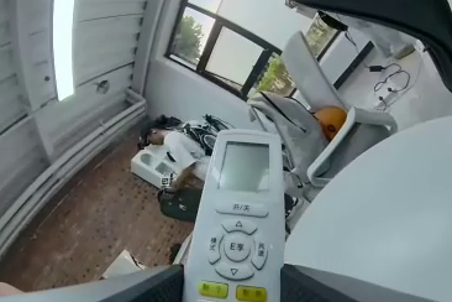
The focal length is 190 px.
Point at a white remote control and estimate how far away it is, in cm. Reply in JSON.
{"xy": [231, 270], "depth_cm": 9.1}
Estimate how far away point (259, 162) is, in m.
0.111
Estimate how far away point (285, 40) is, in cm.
229.6
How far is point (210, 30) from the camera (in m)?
2.476
